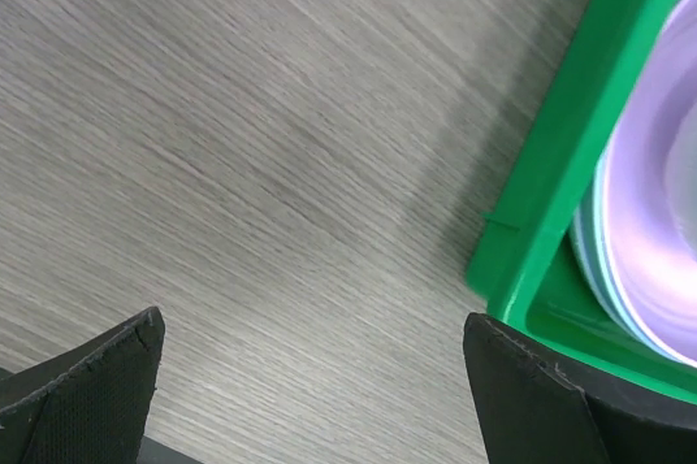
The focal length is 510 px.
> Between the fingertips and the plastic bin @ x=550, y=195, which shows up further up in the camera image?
The plastic bin @ x=550, y=195
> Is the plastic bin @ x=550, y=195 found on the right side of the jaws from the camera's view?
Yes
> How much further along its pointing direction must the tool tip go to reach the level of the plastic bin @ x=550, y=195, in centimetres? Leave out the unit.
6.3
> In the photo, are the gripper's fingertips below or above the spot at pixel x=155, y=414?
Above
